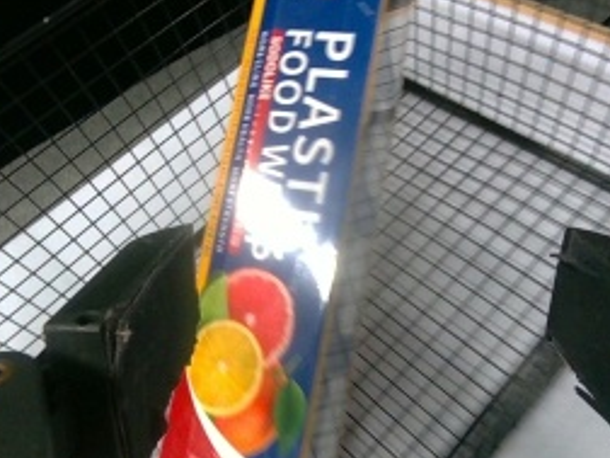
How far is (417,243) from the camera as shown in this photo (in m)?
0.30

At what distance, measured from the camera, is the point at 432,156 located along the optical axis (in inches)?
13.01

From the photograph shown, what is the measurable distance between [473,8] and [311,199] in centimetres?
29.5

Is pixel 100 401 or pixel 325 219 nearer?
pixel 100 401

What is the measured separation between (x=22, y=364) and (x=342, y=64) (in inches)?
5.93

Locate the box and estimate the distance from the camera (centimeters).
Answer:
[294,248], 17.7 centimeters

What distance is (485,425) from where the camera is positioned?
24.0 cm

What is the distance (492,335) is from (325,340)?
5.03 inches

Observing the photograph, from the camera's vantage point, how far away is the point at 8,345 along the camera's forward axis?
321 mm

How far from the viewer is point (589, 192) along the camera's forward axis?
0.961 feet

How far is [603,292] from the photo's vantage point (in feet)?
0.26

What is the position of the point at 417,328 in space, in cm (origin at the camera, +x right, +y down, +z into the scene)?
(5.9, 5.2, 27.2)

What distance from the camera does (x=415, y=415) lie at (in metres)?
0.25

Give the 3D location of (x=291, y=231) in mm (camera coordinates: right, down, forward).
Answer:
(-4, 1, 178)

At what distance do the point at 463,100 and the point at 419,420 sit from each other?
0.21 meters

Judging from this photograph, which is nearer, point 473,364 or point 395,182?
point 473,364

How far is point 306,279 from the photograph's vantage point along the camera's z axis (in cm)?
17.4

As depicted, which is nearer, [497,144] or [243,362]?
[243,362]
